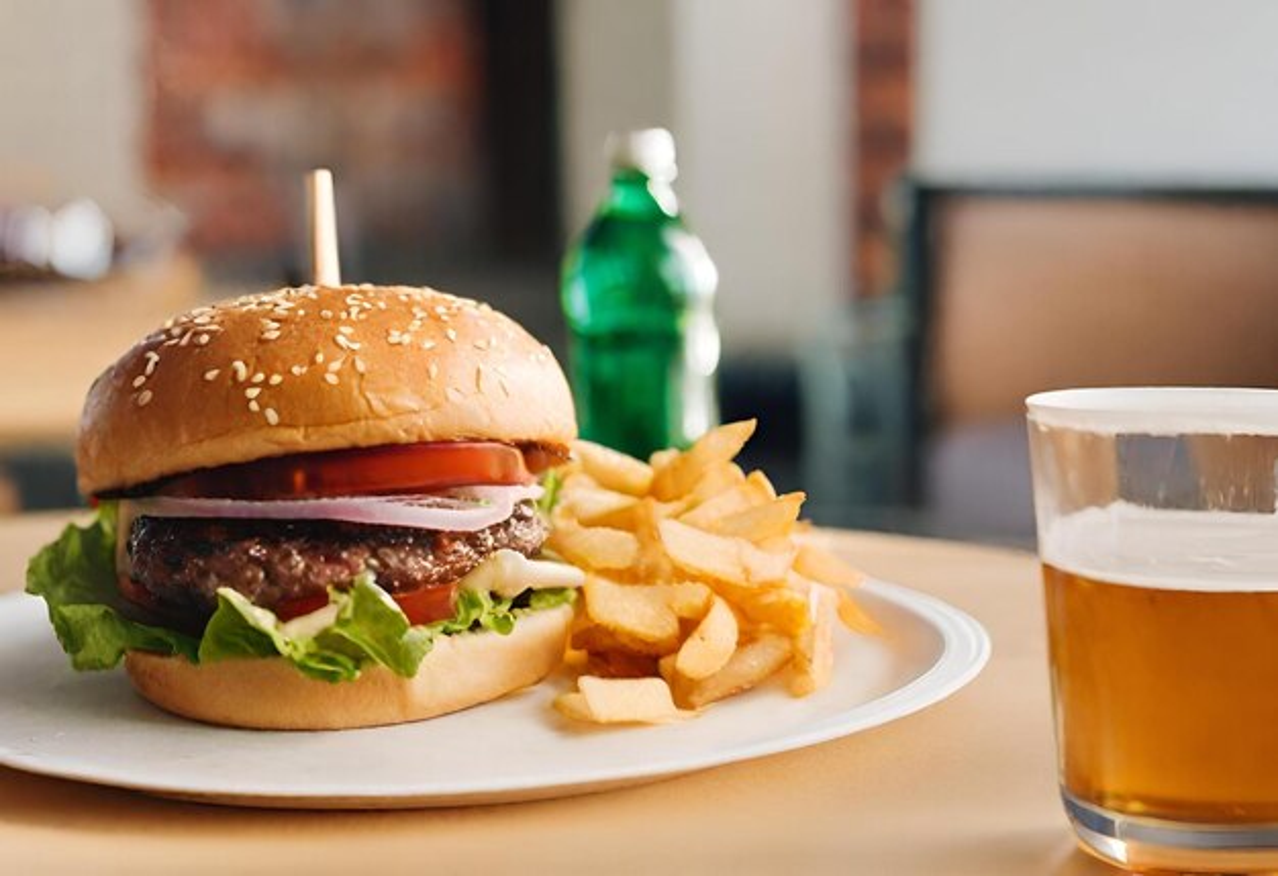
distance camera the tomato slice at (356,470)
Answer: 622 millimetres from the camera.
How far from the camera would you say the red onion slice at (362,509) is?
Answer: 615 millimetres.
Give the depth of the bottom bun at (366,695) relative to the camera.
Answer: Close to 601 millimetres.
For this image, determine the depth of the hamburger.
Answer: 614 millimetres or so.
How far does the beef patty lie from the point of view of this shot?
Answer: The camera is 612 millimetres from the beef patty.
Tell me how far it is between the hamburger at (317,511) and the bottom bun at (366,695).
Answer: I'd say 45 millimetres.
Give the depth of the top bun at (317,384) relative to the camera.
Answer: The depth is 616 millimetres.
Is the spot at pixel (1187,503) less than 270 millimetres out from the lens? Yes or no?
Answer: no
